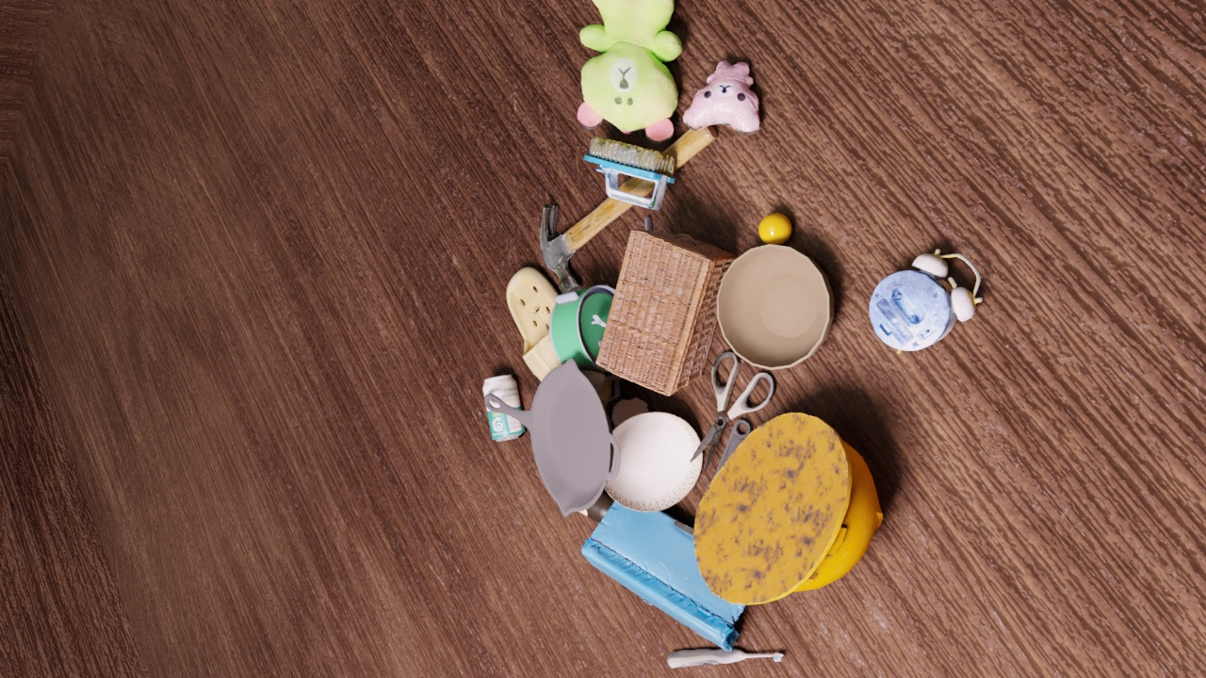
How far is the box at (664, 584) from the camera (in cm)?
118.2
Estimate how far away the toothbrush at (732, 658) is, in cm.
117.5
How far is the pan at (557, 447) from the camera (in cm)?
121.3
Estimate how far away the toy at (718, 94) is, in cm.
108.9
